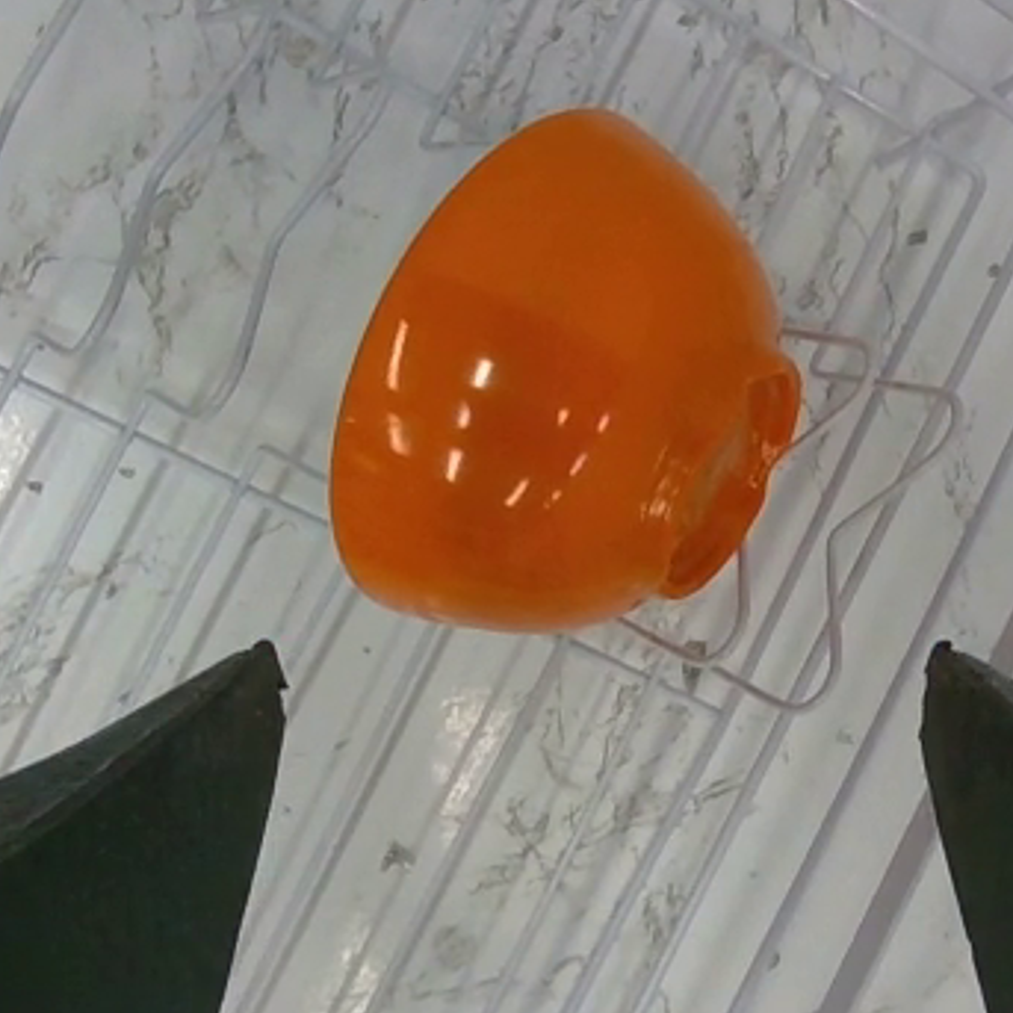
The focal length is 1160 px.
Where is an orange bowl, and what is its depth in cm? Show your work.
Location: (559, 414)
Endpoints: (471, 624), (675, 162)
Span in pixels = √((675 − 471)² + (624 − 162)²) = 505 px
Actual span ≈ 10.2 cm
Distance from the camera = focal length × actual span ÷ span in pixels = 1160 × 10.2 ÷ 505 = 23.4 cm
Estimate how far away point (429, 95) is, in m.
0.314
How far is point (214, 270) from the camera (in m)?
0.306
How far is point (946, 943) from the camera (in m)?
0.363
